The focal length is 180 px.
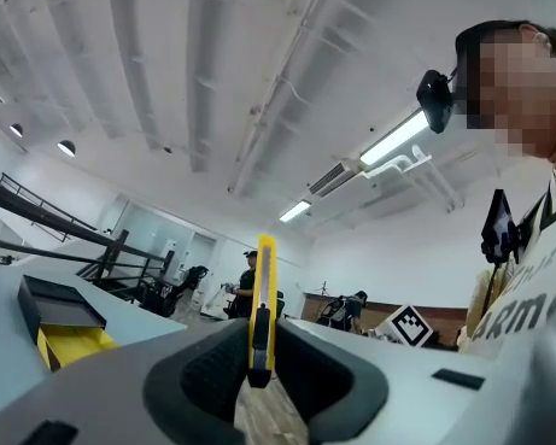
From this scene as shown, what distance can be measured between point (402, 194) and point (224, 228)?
13.005 feet

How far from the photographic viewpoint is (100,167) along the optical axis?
3.61 metres

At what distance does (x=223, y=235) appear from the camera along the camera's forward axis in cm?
455.6

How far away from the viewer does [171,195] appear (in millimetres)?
4296

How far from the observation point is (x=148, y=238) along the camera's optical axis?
471.1 cm

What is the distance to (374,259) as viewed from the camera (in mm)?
3111

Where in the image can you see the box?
(64, 327)

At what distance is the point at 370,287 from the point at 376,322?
615 millimetres

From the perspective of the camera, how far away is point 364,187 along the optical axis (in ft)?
7.75

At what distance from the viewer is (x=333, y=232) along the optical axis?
4.68m

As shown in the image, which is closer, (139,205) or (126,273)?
(126,273)

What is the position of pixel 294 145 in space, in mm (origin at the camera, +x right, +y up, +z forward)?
(288, 1276, 2909)

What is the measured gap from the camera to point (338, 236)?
4416 millimetres

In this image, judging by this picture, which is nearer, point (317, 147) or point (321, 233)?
point (317, 147)

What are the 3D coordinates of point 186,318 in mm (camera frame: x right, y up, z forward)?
(-1806, -1921, 3065)

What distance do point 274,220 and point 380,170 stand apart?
3475 millimetres

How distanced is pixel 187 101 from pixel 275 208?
3.31m
